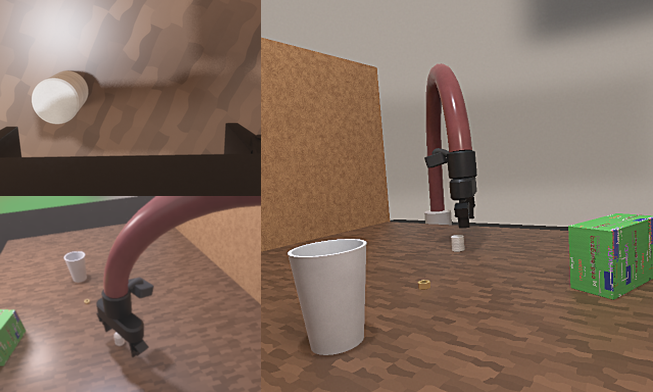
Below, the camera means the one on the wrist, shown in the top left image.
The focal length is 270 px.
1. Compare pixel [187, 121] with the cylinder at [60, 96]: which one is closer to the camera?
cylinder at [60, 96]
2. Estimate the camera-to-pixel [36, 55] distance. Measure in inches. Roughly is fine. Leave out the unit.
7
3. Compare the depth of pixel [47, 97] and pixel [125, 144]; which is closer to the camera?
pixel [47, 97]
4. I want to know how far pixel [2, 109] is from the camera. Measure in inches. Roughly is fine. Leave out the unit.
7
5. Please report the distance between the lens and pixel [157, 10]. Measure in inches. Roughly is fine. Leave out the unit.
6
